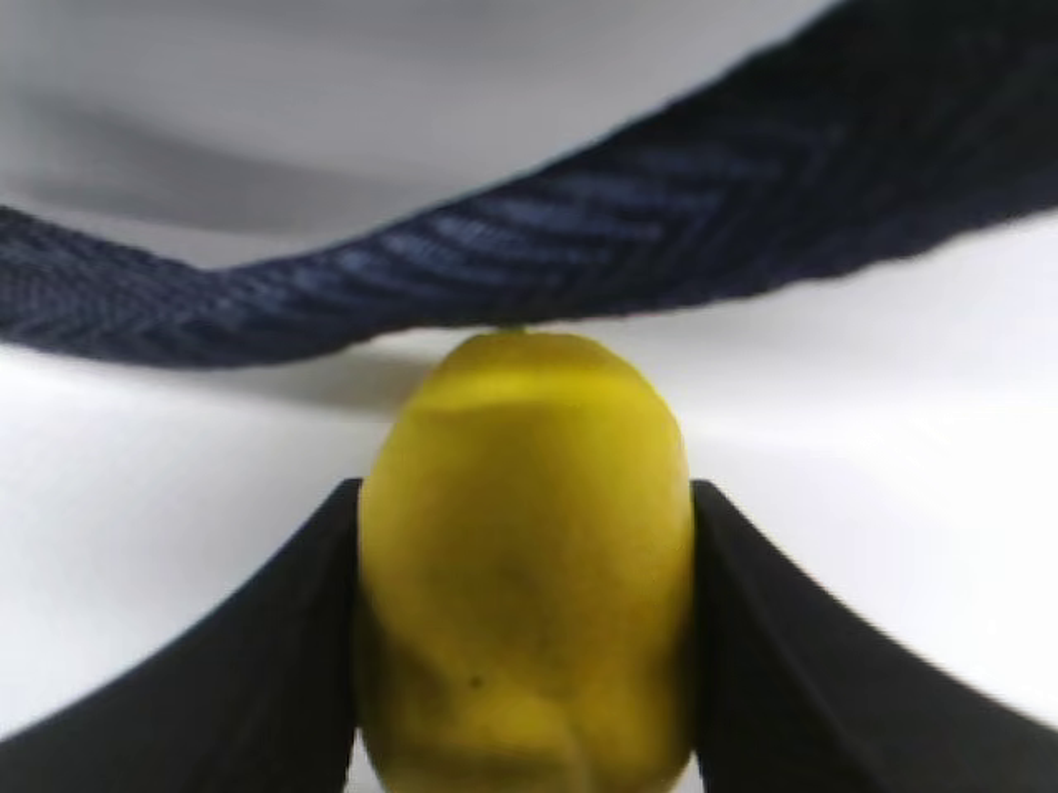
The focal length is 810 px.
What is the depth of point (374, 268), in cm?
6.6
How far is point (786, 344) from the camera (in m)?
0.141
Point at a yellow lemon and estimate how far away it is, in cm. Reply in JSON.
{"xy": [526, 524], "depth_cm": 9.0}
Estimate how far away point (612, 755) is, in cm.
8.9
